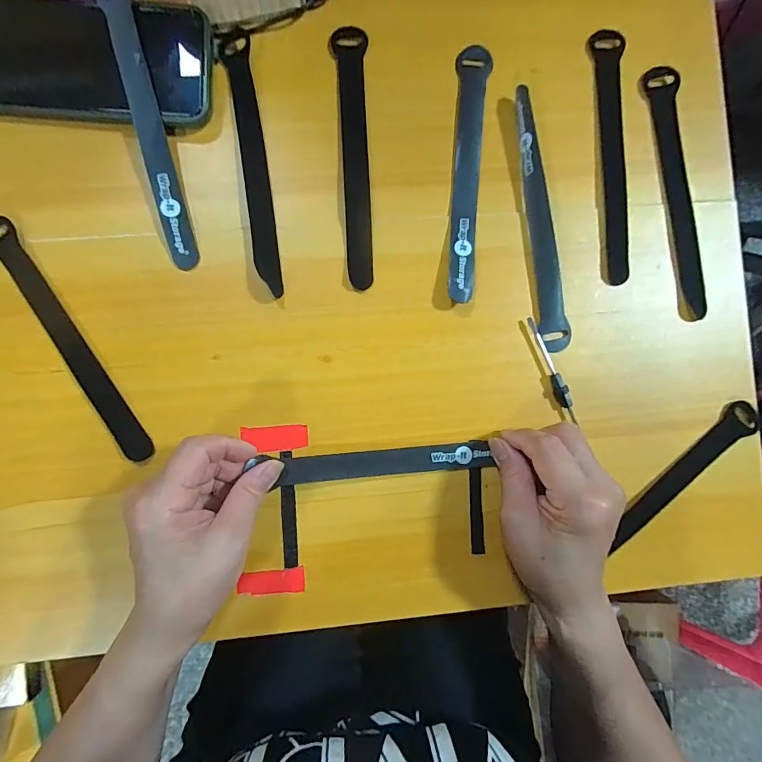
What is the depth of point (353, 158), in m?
0.294
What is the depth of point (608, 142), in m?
0.306
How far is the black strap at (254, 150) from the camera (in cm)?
29.0
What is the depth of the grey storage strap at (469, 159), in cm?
29.8
